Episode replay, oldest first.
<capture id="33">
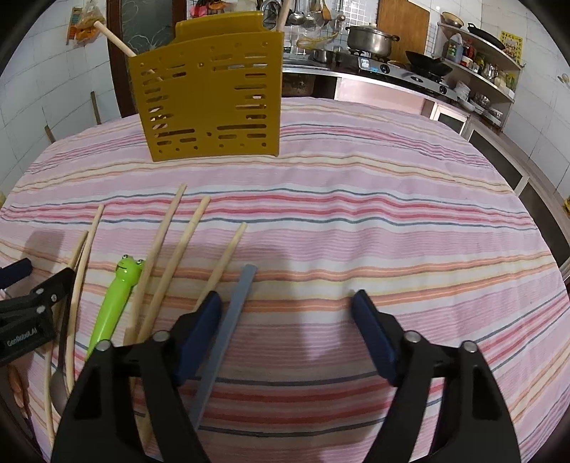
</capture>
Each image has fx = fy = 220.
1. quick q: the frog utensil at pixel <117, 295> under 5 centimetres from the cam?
No.
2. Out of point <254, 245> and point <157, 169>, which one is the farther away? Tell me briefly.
Point <157, 169>.
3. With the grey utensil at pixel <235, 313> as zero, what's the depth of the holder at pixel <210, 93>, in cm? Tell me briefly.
The gap is 5.4 centimetres.
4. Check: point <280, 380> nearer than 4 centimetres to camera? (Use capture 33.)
No.
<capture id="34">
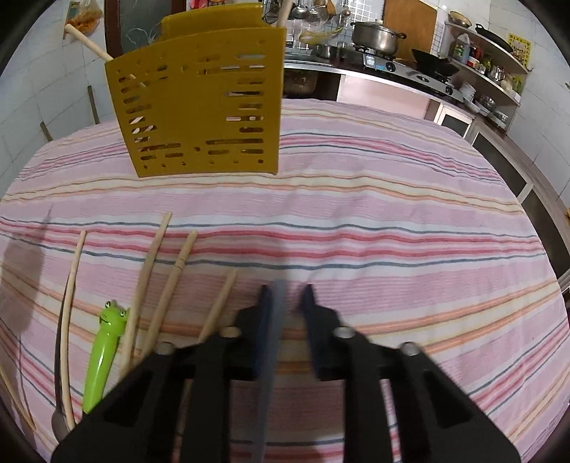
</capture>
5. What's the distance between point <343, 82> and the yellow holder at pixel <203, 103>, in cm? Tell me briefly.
Close to 87.7 centimetres.
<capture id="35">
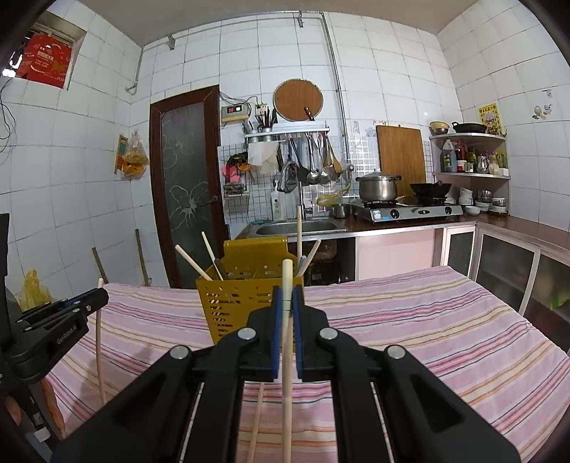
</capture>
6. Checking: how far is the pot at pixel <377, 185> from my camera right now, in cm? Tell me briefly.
I'd estimate 117.7 centimetres.
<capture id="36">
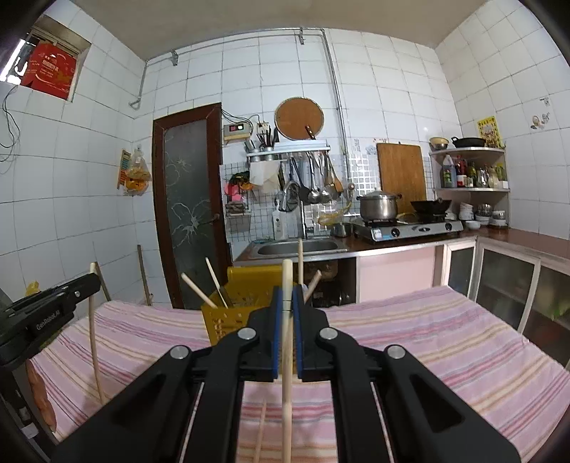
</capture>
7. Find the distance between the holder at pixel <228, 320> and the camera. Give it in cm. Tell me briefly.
About 29.3 centimetres from the camera.
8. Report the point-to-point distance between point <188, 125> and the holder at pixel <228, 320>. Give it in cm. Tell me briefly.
roughly 177.6 centimetres
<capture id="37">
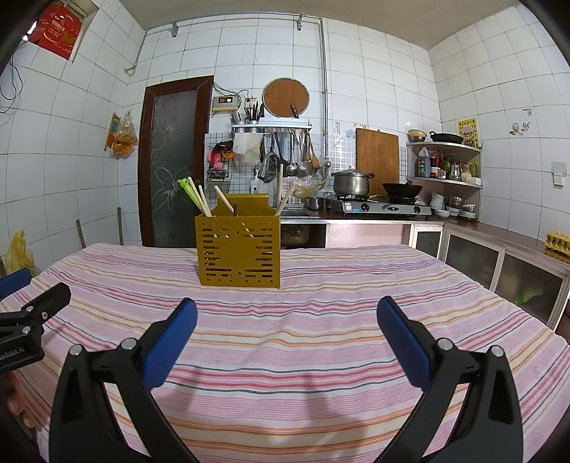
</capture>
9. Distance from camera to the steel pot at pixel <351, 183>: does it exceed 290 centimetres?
No.
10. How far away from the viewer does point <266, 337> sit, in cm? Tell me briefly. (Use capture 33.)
Maybe 10.7 centimetres.
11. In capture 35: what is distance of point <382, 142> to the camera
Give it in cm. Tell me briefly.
About 148.9 centimetres.
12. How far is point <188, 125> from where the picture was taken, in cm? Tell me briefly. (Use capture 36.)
Roughly 154.3 centimetres.
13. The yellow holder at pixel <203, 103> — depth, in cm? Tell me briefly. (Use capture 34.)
Depth: 14.2 centimetres.
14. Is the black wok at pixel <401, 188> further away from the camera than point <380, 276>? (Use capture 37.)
Yes.
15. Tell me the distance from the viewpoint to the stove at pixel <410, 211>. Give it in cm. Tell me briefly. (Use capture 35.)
Close to 110.7 centimetres.
